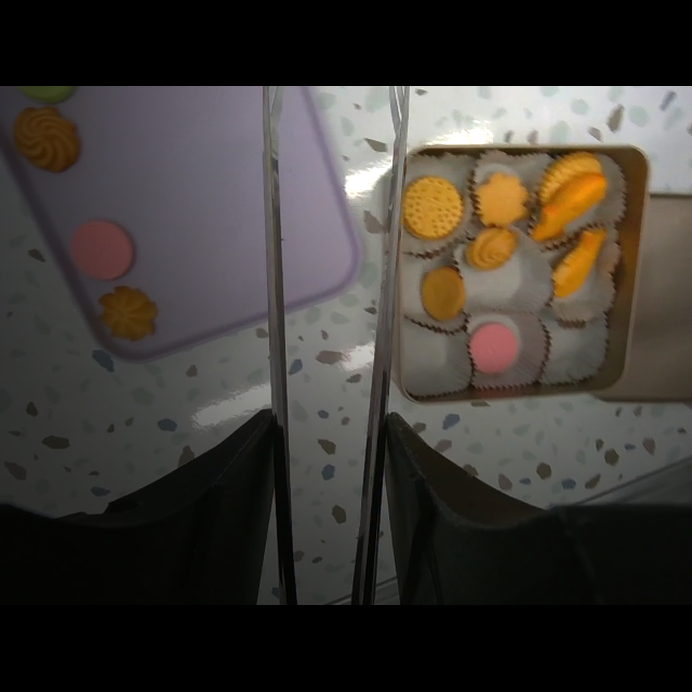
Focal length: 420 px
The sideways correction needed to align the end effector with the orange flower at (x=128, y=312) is 16.3 cm to the left.
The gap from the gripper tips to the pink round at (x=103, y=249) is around 26.3 cm.
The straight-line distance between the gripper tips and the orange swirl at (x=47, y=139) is 29.8 cm.
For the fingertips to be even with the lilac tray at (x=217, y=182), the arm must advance 22.5 cm.
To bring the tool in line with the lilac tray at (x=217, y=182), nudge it left.
